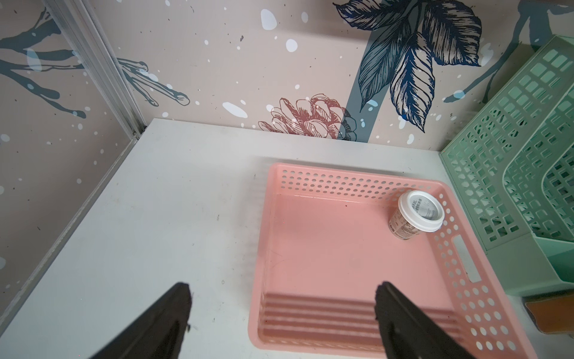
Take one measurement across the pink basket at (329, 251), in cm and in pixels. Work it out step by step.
Actual size ≈ 33.3 cm
Edge pixels: (257, 254), (494, 274)
Size in pixels = √((494 - 257)² + (274 - 254)²) = 238 px
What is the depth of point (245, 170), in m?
0.467
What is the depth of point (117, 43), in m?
0.423
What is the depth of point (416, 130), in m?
0.542
